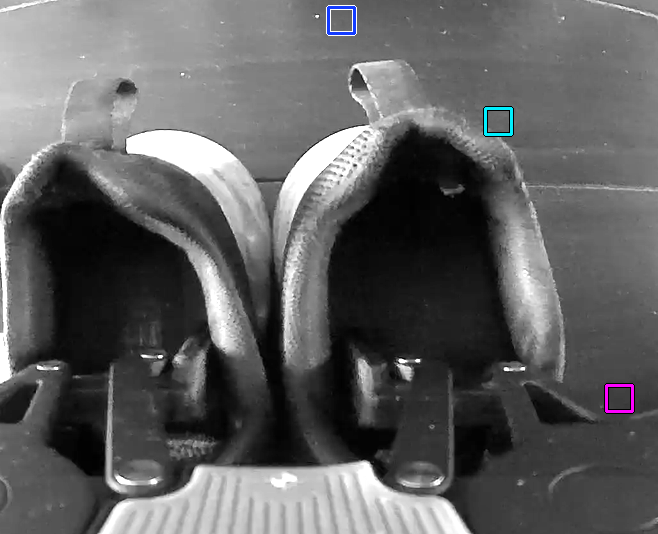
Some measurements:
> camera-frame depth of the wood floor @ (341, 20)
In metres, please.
0.281 m
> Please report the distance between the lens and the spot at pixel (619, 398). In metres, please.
0.267 m
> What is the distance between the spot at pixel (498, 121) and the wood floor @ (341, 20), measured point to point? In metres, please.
0.121 m
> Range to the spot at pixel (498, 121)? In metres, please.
0.278 m
